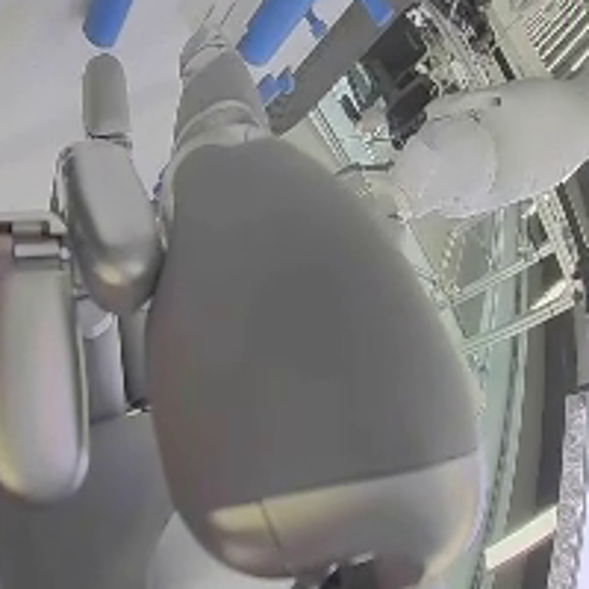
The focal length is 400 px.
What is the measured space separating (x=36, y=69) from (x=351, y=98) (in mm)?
2063

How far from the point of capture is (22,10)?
3.65 inches

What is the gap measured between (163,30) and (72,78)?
0.05 metres

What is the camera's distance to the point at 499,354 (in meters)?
2.53

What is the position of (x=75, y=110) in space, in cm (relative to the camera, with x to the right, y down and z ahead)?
(-10.8, -7.1, 16.6)

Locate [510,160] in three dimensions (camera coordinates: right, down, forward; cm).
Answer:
(25.2, -10.6, 42.0)

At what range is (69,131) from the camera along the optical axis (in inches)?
6.95

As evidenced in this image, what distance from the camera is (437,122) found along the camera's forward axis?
16.72 inches

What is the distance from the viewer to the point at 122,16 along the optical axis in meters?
0.11

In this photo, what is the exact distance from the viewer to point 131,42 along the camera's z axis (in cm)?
15.4

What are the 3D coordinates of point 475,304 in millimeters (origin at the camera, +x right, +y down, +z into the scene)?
(1172, 95, 2532)

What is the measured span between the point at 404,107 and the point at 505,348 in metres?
1.54

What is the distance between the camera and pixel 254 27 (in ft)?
0.64

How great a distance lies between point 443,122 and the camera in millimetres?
419

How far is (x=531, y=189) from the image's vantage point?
43.4cm
